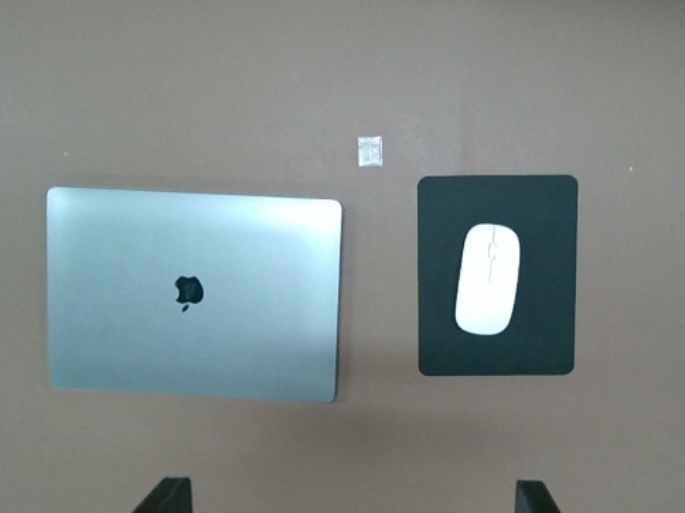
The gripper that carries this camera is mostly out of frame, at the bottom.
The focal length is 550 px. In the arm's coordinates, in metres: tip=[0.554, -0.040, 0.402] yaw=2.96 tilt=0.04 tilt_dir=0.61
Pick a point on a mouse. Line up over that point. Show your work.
Mouse: pixel (490, 259)
Spot straight below the gripper: (391, 299)
Offset right in the picture: about 0.102 m
Offset up in the picture: about 0.040 m
Picture right, in the arm's axes = (cos(yaw), sin(yaw)) = (cos(2.96), sin(2.96)) = (-0.984, 0.181)
Picture up, in the arm's axes = (-sin(yaw), cos(yaw)) = (-0.181, -0.984)
Move = offset right * picture right + offset up * picture up = 0.102 * (-0.984, 0.181) + 0.040 * (-0.181, -0.984) = (-0.108, -0.021) m
Target = tip + move = (0.554, -0.040) + (-0.108, -0.021) = (0.446, -0.061) m
Distance to move = sqrt((-0.108)^2 + (-0.021)^2) = 0.110 m
Lined up to begin with (within 0.02 m)? 0.110 >= 0.02, so no
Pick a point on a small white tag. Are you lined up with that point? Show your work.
Small white tag: pixel (367, 144)
Spot straight below the gripper: (391, 299)
Offset right in the picture: about -0.022 m
Offset up in the picture: about 0.159 m
Picture right, in the arm's axes = (cos(yaw), sin(yaw)) = (cos(2.96), sin(2.96)) = (-0.984, 0.181)
Picture up, in the arm's axes = (-sin(yaw), cos(yaw)) = (-0.181, -0.984)
Move = offset right * picture right + offset up * picture up = -0.022 * (-0.984, 0.181) + 0.159 * (-0.181, -0.984) = (-0.007, -0.160) m
Target = tip + move = (0.554, -0.040) + (-0.007, -0.160) = (0.547, -0.200) m
Distance to move = sqrt((-0.007)^2 + (-0.160)^2) = 0.160 m
Lined up (within 0.02 m)? 0.160 >= 0.02, so no
